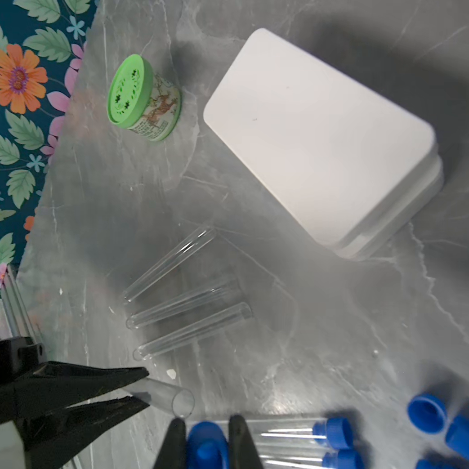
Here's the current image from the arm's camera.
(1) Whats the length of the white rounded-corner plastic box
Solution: 14.5 cm
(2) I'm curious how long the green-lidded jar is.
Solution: 8.0 cm
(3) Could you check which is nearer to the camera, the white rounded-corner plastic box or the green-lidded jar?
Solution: the white rounded-corner plastic box
